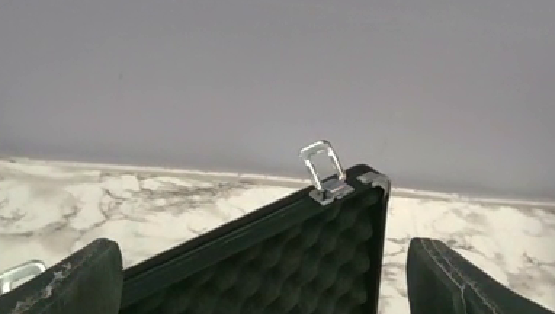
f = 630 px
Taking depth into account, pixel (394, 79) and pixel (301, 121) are 0.117 meters apart.
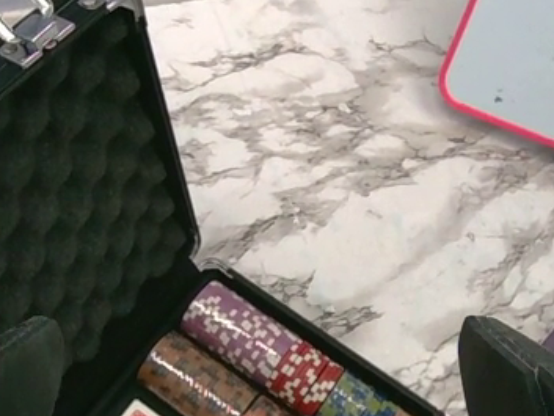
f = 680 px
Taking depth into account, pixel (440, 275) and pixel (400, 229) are 0.046 meters apart.
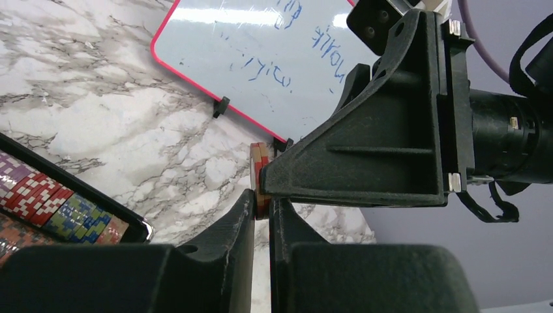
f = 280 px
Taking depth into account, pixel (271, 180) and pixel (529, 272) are 0.767 meters apart.
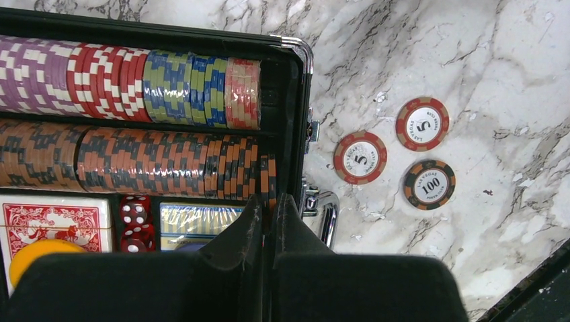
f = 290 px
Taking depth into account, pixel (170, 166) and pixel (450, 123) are 0.197 meters apart.
